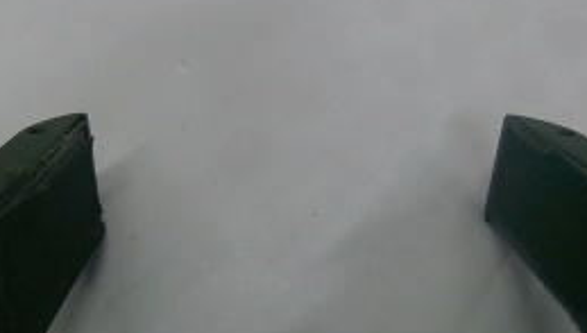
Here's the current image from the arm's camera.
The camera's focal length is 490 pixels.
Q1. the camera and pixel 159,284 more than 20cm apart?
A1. No

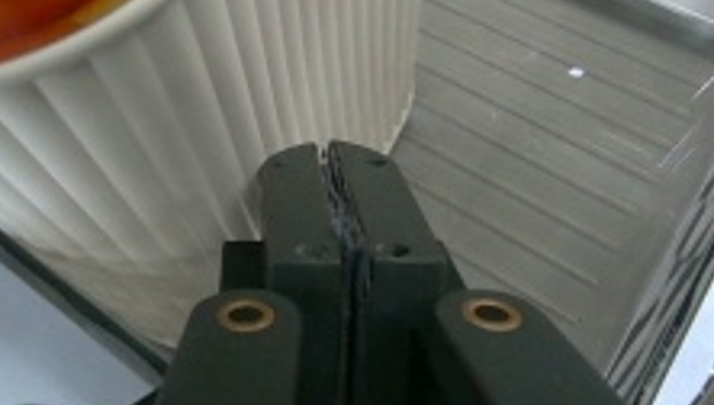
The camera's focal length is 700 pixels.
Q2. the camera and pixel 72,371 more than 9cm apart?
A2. Yes

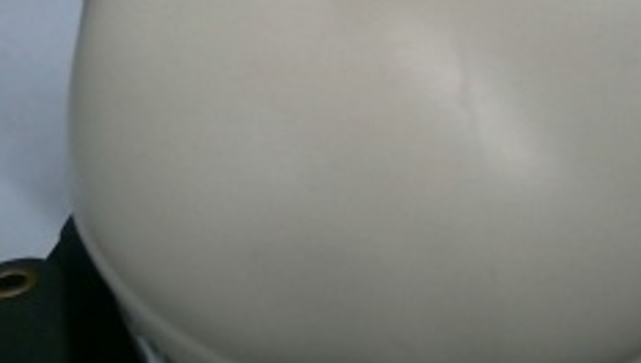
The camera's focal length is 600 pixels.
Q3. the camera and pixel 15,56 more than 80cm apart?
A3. No

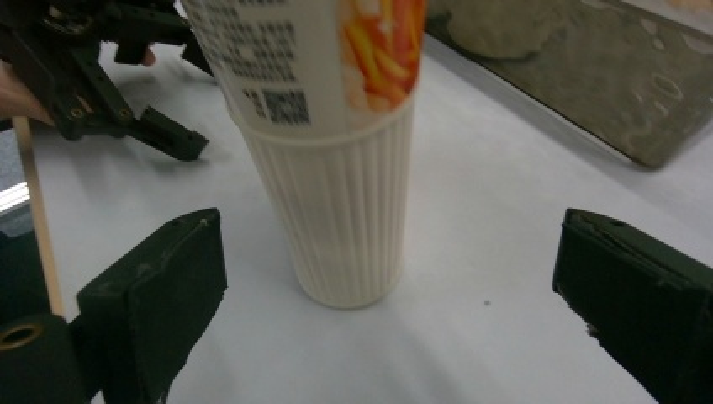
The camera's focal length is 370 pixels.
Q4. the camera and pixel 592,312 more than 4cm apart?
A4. Yes

